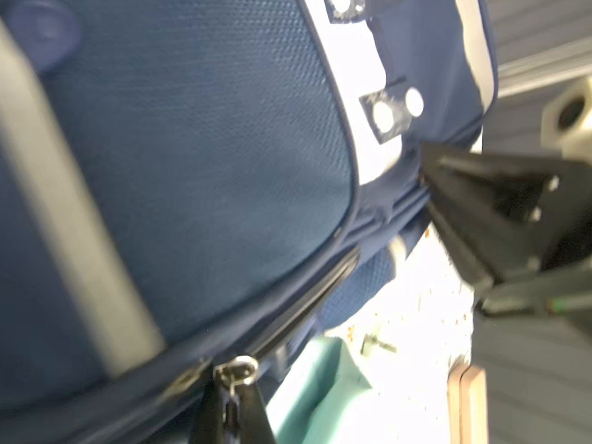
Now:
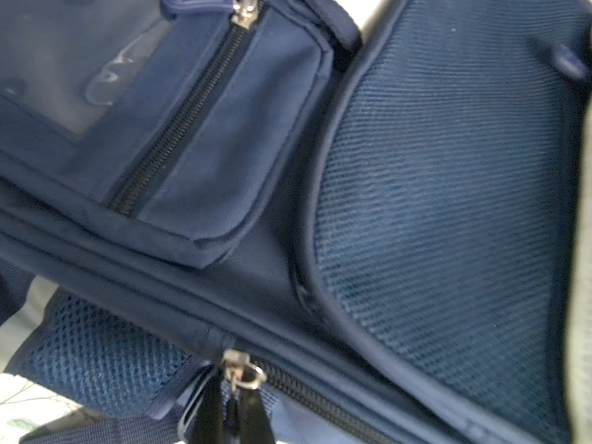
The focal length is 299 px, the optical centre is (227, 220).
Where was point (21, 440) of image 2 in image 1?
out of view
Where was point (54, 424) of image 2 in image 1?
out of view
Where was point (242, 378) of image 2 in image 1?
moved
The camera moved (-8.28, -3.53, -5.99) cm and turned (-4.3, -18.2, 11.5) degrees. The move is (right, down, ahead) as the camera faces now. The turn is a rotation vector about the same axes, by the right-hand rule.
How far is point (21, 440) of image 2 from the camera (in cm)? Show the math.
Same point in image 1: out of view, so can't triangulate
Depth by eye ≈ 18.0 cm
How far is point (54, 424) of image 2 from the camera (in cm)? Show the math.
Same point in image 1: out of view, so can't triangulate
Depth by eye ≈ 18.6 cm
